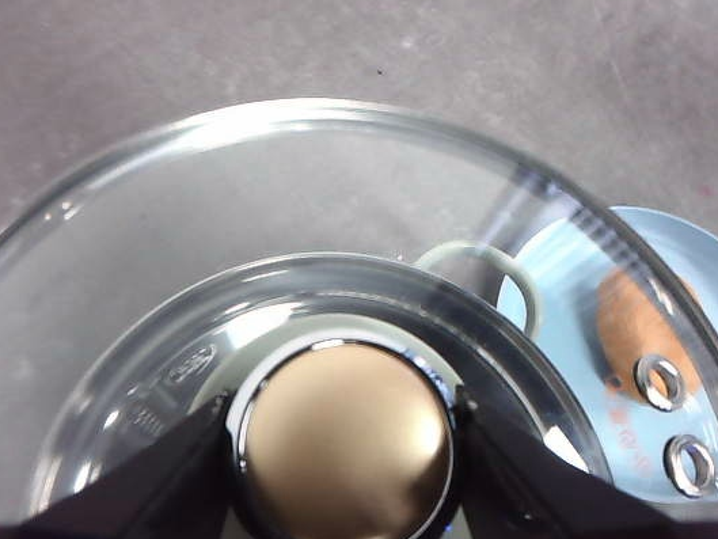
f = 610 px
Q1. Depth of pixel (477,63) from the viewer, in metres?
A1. 0.530 metres

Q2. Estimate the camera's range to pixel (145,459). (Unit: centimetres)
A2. 9.6 centimetres

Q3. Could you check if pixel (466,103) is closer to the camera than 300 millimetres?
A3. No

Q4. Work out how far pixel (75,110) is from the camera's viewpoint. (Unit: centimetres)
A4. 47.8 centimetres

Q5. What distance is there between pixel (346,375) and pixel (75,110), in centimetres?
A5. 45.1 centimetres

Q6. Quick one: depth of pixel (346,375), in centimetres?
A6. 11.0 centimetres

